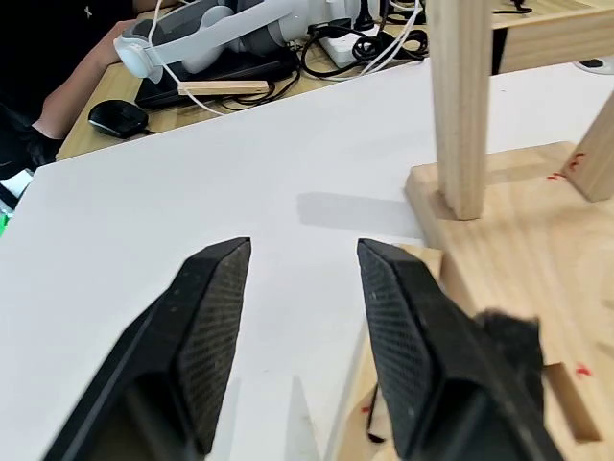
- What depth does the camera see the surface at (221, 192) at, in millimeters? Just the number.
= 318
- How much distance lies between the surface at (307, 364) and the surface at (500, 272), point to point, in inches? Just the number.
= 5.4
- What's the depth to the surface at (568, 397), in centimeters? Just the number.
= 14.3
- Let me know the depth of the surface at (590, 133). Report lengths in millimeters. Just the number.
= 203
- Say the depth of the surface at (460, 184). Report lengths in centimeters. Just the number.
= 19.5
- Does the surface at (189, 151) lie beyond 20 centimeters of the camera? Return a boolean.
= true
